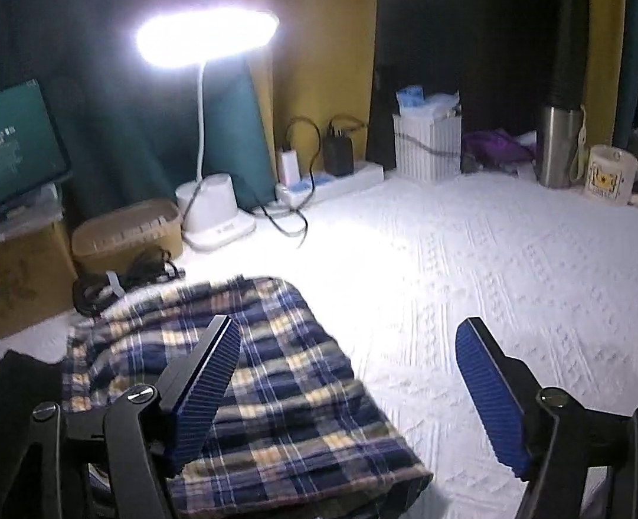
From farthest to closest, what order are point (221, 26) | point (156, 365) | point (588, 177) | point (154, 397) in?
point (588, 177) > point (221, 26) > point (156, 365) > point (154, 397)

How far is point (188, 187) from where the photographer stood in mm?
507

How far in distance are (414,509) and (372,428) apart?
0.226ft

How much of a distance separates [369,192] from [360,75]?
0.200 metres

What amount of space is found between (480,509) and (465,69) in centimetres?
79.6

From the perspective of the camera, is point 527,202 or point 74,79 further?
point 527,202

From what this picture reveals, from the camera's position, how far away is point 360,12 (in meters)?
0.466

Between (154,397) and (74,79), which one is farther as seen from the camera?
(74,79)

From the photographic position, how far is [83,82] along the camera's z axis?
374mm

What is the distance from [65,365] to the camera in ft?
0.785

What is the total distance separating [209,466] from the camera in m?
0.203

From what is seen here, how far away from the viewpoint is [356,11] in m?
0.464

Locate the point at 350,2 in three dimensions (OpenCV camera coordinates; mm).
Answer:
(42, -394, 452)

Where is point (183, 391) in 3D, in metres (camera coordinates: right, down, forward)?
(-0.034, 0.033, 0.081)

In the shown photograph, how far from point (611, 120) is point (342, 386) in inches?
36.02

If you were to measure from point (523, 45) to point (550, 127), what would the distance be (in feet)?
1.339

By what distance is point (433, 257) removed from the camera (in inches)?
17.20

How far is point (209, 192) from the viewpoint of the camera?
0.502 m

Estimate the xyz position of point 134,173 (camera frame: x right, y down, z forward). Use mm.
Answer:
(-279, -123, 480)

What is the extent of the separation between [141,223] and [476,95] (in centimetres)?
73.9

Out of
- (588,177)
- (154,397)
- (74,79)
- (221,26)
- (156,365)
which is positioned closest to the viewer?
(154,397)

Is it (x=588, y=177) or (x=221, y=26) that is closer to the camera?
(x=221, y=26)

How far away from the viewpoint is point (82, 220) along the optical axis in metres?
0.482
